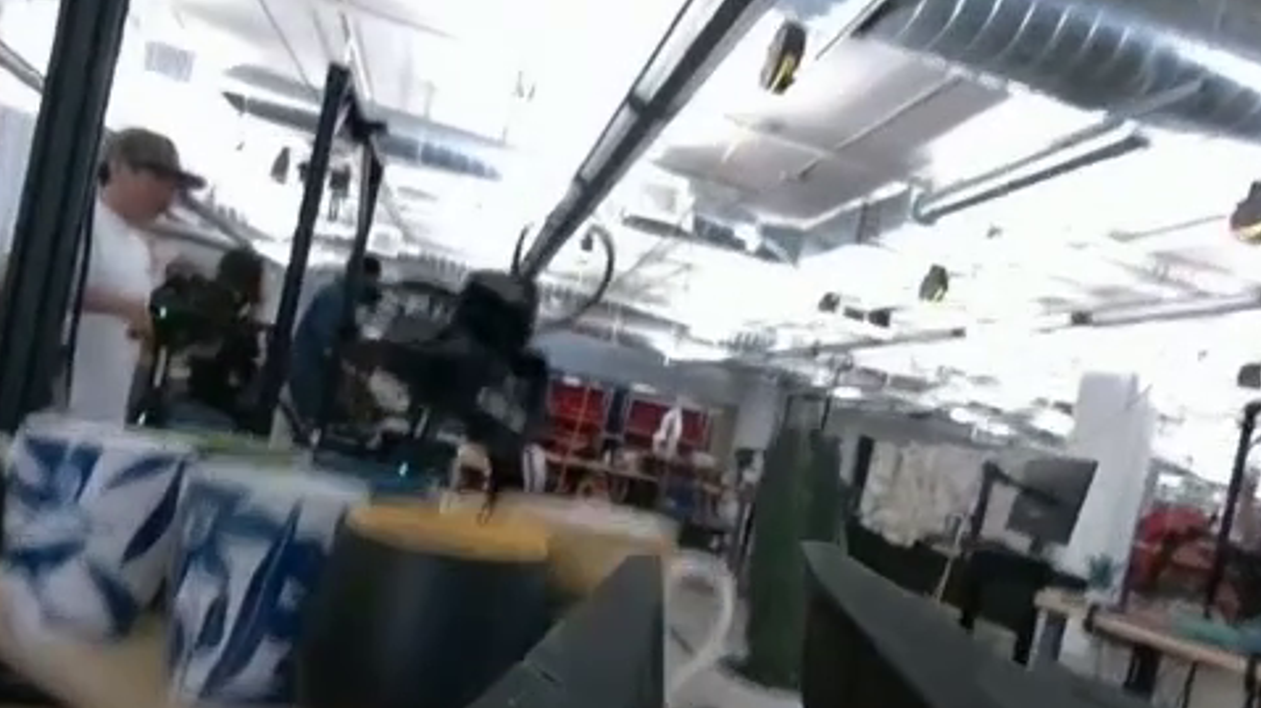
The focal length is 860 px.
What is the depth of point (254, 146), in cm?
472.6
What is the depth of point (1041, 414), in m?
5.567
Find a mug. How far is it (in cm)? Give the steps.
Pixel: (93, 475)
Opposite edges: (39, 625), (71, 419)
Apparent span = sqrt((71 - 39)^2 + (625 - 419)^2) = 208 px
True span: about 10.1 cm
Depth = focal length * true span / apparent span = 860 * 10.1 / 208 = 41.8 cm
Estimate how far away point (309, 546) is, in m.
0.365
